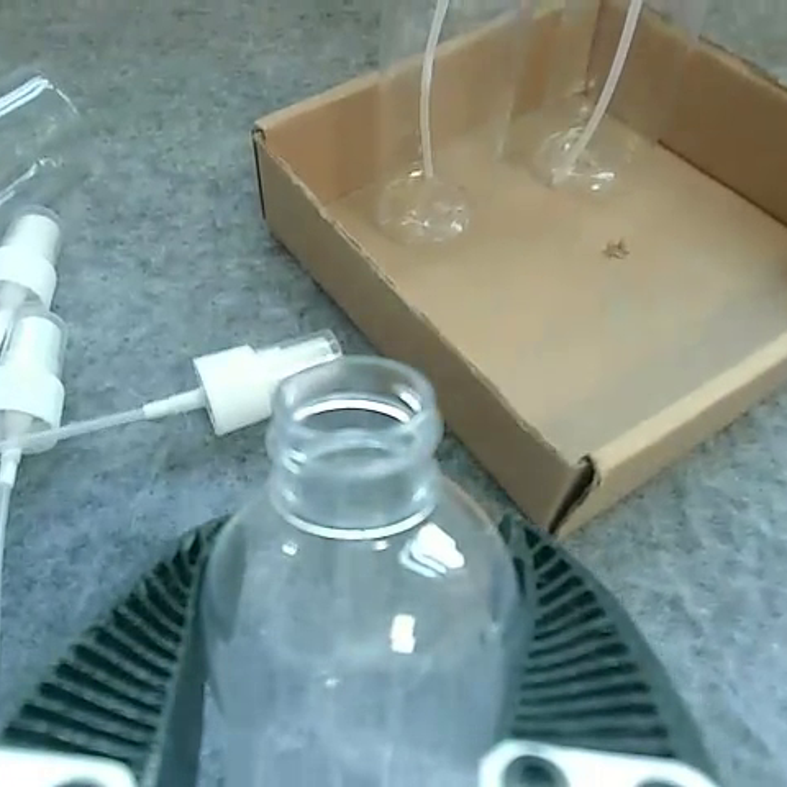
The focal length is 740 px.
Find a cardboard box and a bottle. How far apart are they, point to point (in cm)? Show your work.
Cardboard box: pixel (581, 364), depth ≈ 22.8 cm
Bottle: pixel (359, 602), depth ≈ 10.0 cm
Offset in the image plane ≈ 8.3 cm
Depth offset = 22.8 − 10.0 = 12.8 cm
Total distance = √(offset in the image plane² + depth offset²) = √(8.3² + 12.8²) = 15.3 cm
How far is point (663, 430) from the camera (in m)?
0.165
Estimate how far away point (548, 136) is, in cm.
29.1
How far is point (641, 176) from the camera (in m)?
0.279
